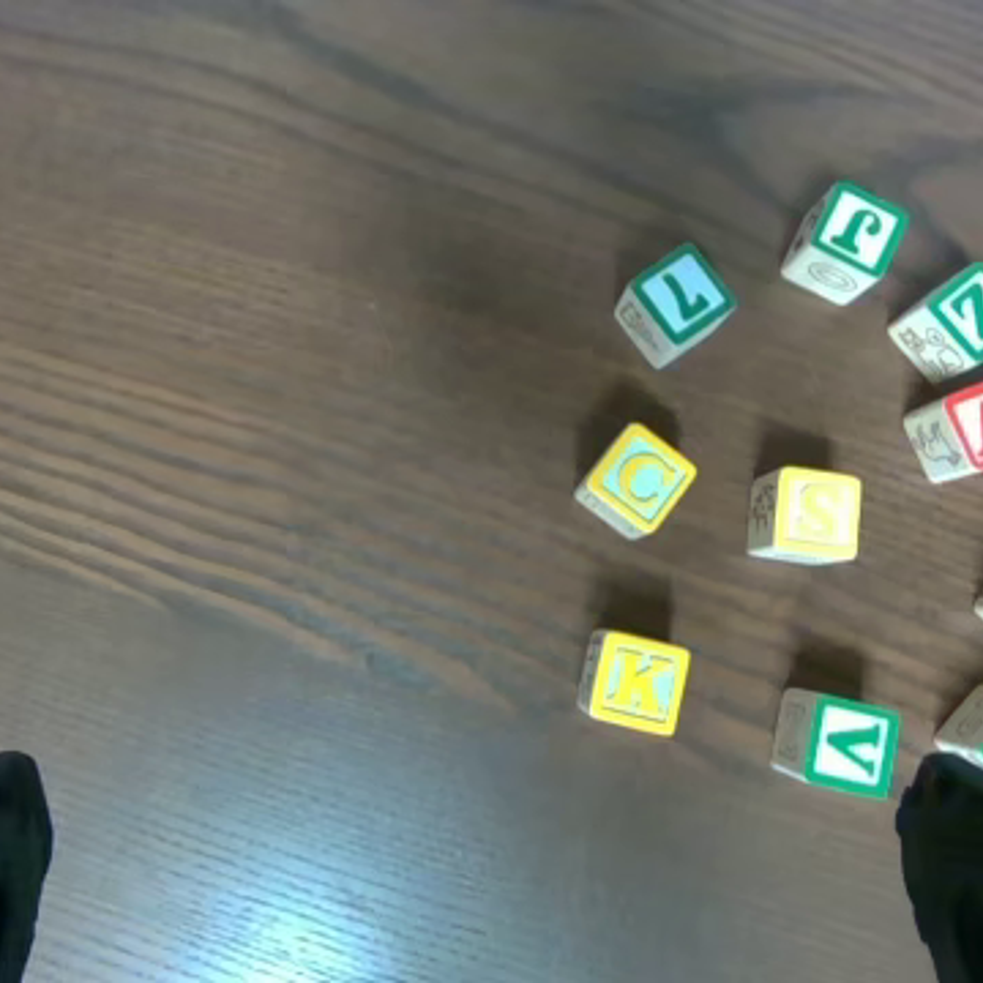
Query: More than 10 millimeters wide: is that true of the yellowish cube at pixel 634,487? (Y/N)
Result: Y.
Query: If I'm looking through this camera, how far away is the yellowish cube at pixel 634,487?
Result: Approximately 314 millimeters.
